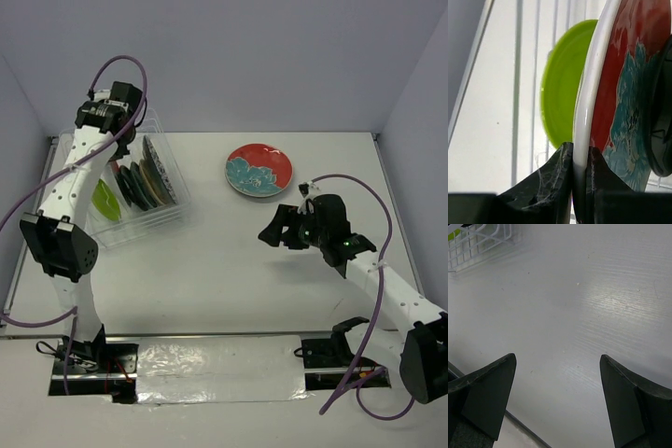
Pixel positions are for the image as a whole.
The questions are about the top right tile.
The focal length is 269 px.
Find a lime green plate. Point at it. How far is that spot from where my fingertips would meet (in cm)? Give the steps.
Where the fingertips would meet: pixel (580, 150), depth ≈ 14.9 cm
Lime green plate: pixel (563, 84), depth ≈ 26.2 cm
Ahead = object depth - fingertip depth = 26.2 - 14.9 = 11.3 cm
Right of the fingertips ≈ -2.1 cm
Down from the fingertips ≈ -5.1 cm
Distance = √(ahead² + right² + down²) = √(11.3² + (-2.1)² + (-5.1)²) = 12.6 cm
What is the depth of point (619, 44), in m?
0.146
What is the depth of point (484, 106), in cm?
44.0
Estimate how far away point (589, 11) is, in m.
0.361
